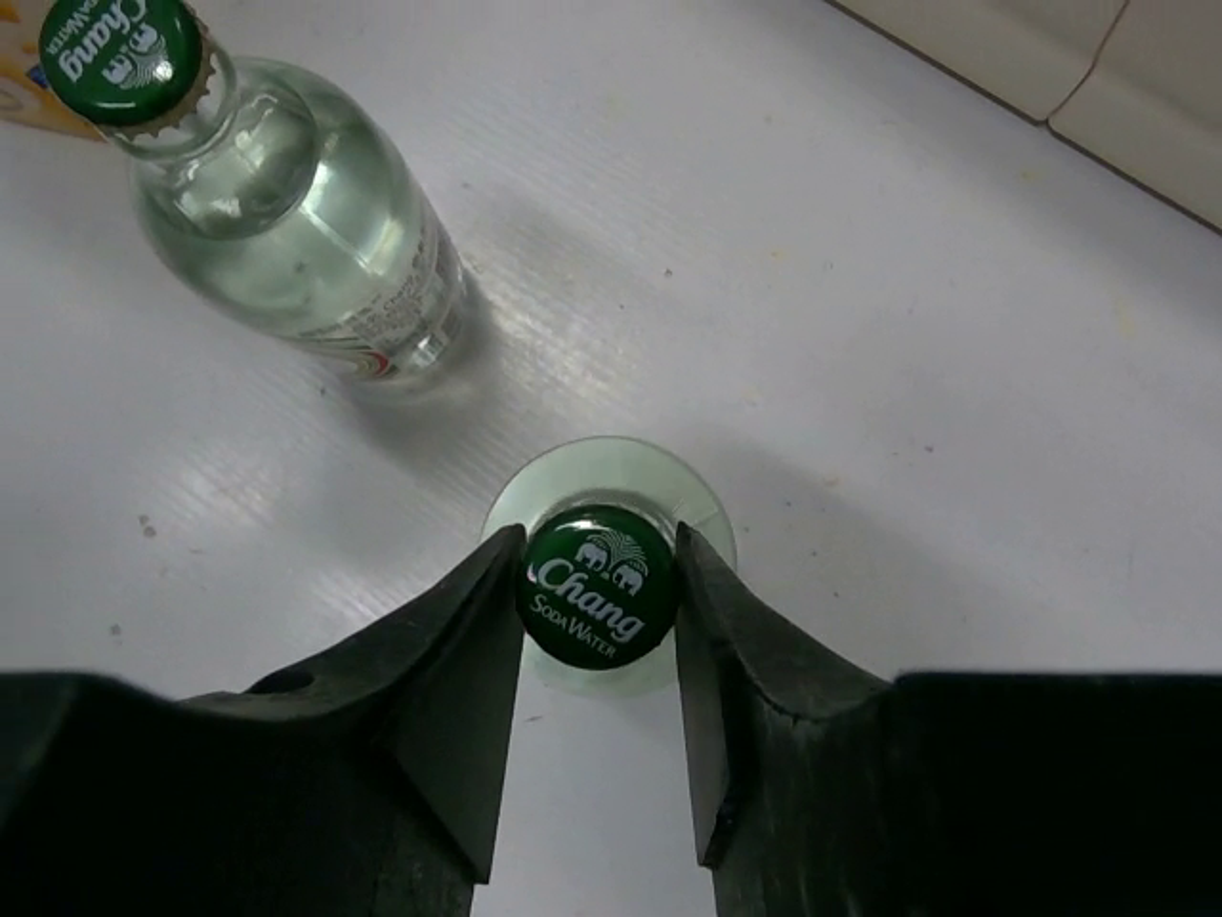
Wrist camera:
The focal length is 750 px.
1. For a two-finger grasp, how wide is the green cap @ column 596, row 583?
1.0 inches
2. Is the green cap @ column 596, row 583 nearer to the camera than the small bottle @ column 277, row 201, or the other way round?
The green cap
